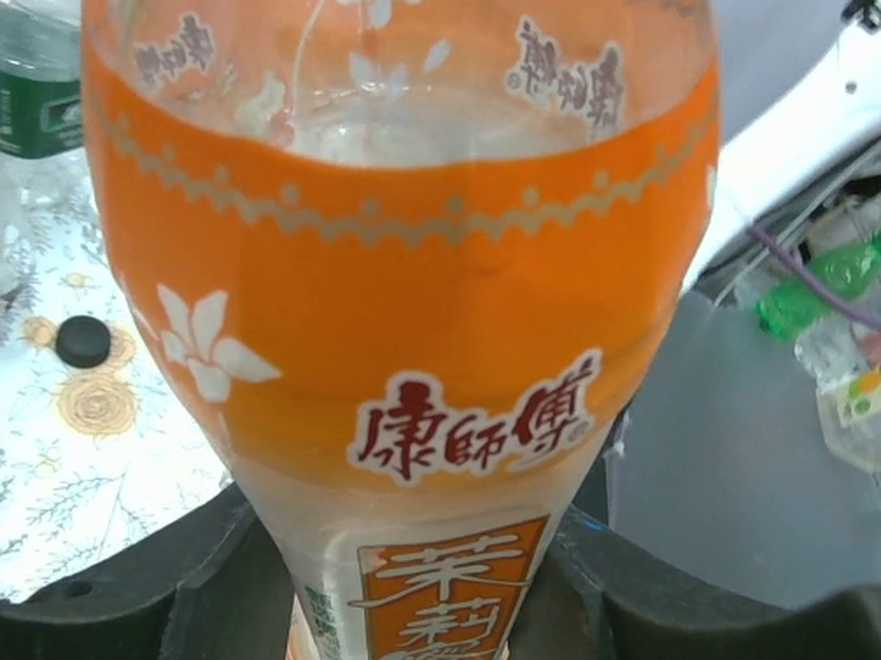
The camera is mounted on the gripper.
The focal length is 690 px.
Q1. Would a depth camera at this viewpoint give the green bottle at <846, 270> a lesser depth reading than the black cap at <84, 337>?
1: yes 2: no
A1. 2

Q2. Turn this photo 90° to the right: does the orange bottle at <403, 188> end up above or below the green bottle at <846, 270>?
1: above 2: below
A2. 1

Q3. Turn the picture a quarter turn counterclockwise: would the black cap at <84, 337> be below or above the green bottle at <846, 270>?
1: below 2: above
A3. 1

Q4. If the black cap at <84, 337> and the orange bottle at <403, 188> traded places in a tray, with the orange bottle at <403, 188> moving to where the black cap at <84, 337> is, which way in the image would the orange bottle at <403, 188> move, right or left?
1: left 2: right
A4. 1

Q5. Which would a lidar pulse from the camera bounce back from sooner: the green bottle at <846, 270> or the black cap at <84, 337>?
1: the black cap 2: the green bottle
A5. 1

